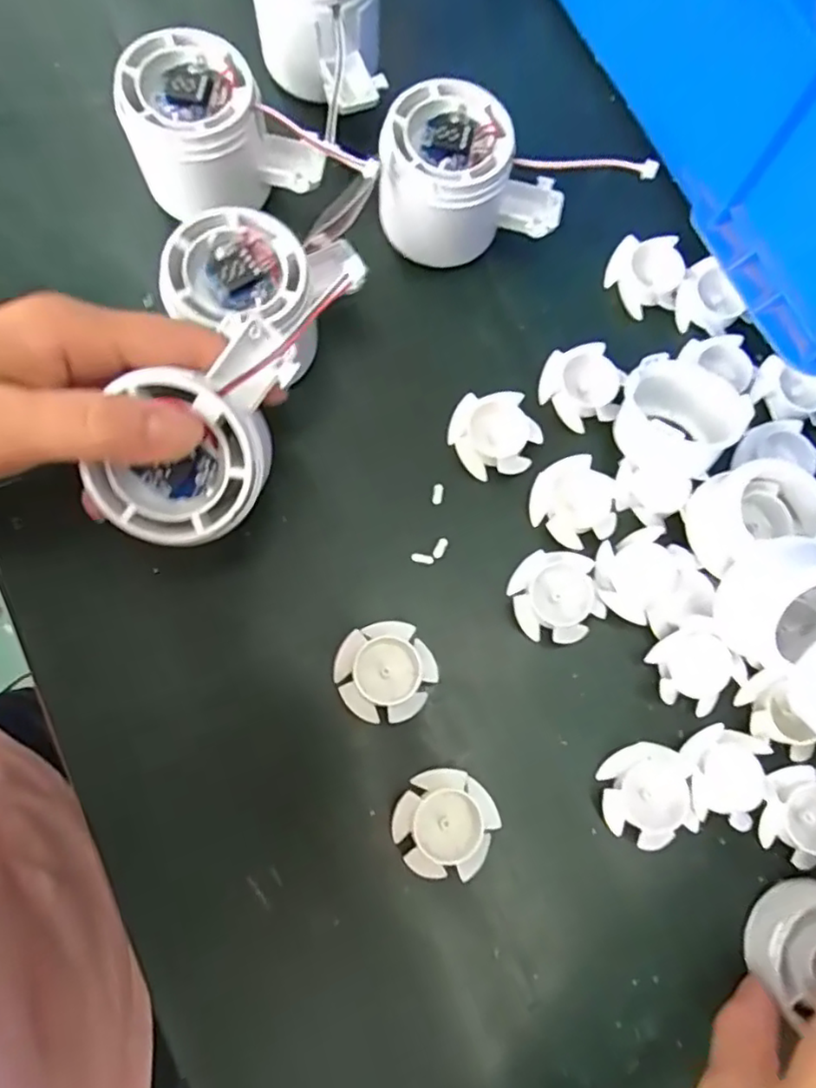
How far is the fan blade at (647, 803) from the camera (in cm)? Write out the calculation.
Opposite edges: (647, 742), (647, 851)
Actual size ~ 4.6 cm
Size in the image = 851 - 742 = 109 px
Focal length ~ 620 px
Distance = focal length * actual size / size in the image = 620 * 4.6 / 109 = 26.2 cm
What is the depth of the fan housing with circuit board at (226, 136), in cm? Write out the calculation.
Opposite edges: (132, 42), (263, 207)
Actual size ~ 9.4 cm
Size in the image = sqrt((263 - 132)**2 + (207 - 42)**2) = 211 px
Distance = focal length * actual size / size in the image = 620 * 9.4 / 211 = 27.6 cm
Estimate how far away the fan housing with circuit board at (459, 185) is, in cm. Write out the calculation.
Opposite edges: (453, 78), (453, 268)
Actual size ~ 9.0 cm
Size in the image = 268 - 78 = 190 px
Distance = focal length * actual size / size in the image = 620 * 9.0 / 190 = 29.4 cm
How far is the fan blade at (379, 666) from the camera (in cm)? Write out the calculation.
Opposite edges: (332, 672), (438, 672)
Actual size ~ 4.5 cm
Size in the image = 438 - 332 = 106 px
Distance = focal length * actual size / size in the image = 620 * 4.5 / 106 = 26.3 cm
